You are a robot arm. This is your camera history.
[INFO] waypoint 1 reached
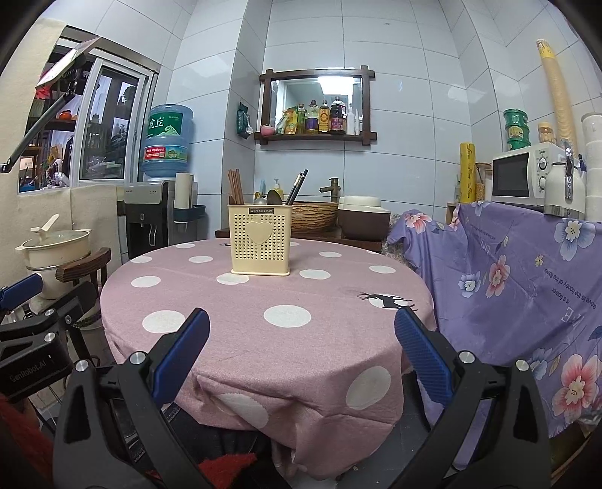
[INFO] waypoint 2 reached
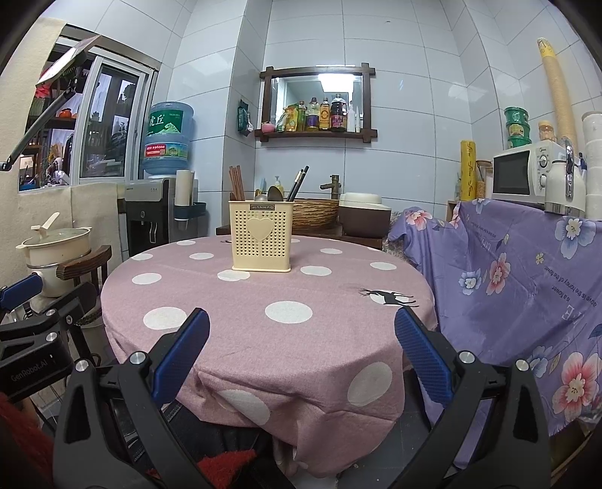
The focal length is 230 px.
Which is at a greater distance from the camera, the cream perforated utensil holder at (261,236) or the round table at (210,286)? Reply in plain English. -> It would be the cream perforated utensil holder.
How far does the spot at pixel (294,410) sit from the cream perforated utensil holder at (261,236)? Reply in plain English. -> Somewhere around 356 mm.
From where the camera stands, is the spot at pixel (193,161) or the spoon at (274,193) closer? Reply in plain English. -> The spoon at (274,193) is closer to the camera.
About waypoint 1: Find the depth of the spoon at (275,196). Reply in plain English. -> The depth is 520 mm.
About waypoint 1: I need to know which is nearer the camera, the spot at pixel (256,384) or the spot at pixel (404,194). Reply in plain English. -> The closer one is the spot at pixel (256,384).
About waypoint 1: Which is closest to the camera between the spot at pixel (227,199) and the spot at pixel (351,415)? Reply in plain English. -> The spot at pixel (351,415) is closer.
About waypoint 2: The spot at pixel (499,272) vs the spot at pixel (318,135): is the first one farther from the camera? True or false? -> False
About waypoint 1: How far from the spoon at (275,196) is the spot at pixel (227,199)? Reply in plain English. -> Roughly 755 mm.
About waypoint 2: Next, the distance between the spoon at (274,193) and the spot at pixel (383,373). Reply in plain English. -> It comes to 420 mm.
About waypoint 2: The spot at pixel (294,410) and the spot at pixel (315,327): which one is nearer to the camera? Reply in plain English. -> The spot at pixel (294,410) sits closer.
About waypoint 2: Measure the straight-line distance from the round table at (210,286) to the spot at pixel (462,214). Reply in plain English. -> Roughly 1221 mm in a straight line.
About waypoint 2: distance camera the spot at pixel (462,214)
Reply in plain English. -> 1018 mm or so.
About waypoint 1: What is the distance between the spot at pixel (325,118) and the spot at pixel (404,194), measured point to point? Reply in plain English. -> ~667 mm
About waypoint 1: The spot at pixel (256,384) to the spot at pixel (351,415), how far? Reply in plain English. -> Straight line: 123 mm.
